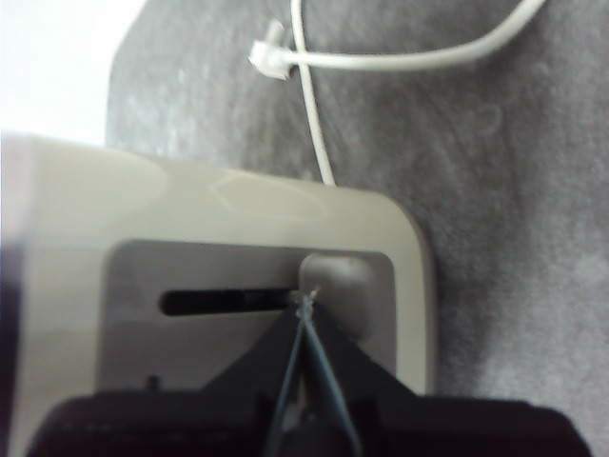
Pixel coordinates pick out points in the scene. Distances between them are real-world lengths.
The direct distance between the spot at (380, 45) and the spot at (539, 231) works out to 13.8 centimetres.
Seen from the camera, the spot at (84, 251) lies at a depth of 10.6 centimetres.
The camera sees the spot at (322, 288) at a depth of 14.8 centimetres.
The spot at (545, 46) sits 17.2 centimetres from the camera.
As the crow flies, the spot at (485, 307) to the spot at (84, 251) is 15.5 centimetres.
Relative to the camera, the spot at (380, 45) is deeper than the spot at (485, 307) by 5.9 centimetres.
In camera coordinates, the spot at (539, 231) has a depth of 17.0 centimetres.
